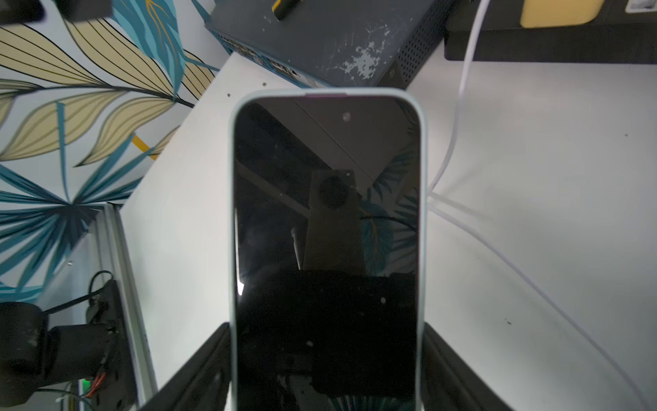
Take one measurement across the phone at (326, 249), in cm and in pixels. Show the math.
True span: about 6.9 cm
Endpoints: (235, 249), (424, 250)
Apparent span = sqrt((424 - 235)^2 + (250 - 249)^2) = 189 px
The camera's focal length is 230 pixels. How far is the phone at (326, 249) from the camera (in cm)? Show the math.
Depth = focal length * true span / apparent span = 230 * 6.9 / 189 = 8.4 cm
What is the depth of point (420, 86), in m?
0.23
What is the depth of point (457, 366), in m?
0.07
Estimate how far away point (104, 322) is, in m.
0.34
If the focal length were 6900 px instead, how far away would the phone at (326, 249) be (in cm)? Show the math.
Depth = focal length * true span / apparent span = 6900 * 6.9 / 189 = 251.9 cm
